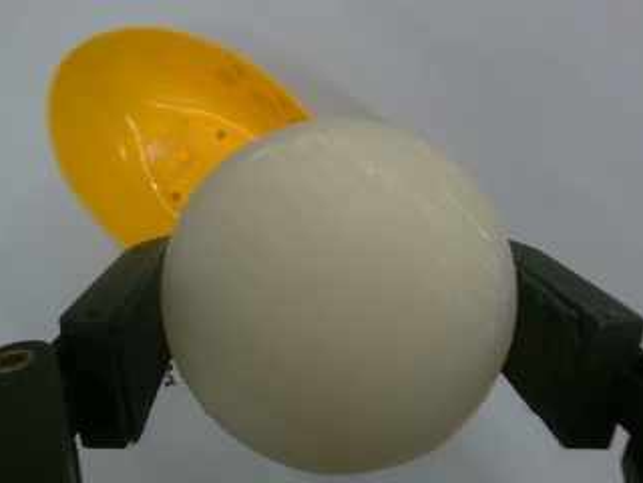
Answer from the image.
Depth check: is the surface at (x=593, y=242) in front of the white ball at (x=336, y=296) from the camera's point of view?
No
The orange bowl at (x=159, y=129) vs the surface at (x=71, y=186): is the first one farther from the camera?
Yes
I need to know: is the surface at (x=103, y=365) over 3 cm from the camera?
Yes
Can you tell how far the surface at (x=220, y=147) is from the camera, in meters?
0.179 m or so.
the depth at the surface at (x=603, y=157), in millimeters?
It's about 190 mm away.
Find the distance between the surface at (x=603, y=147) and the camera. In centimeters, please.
19.1 cm.
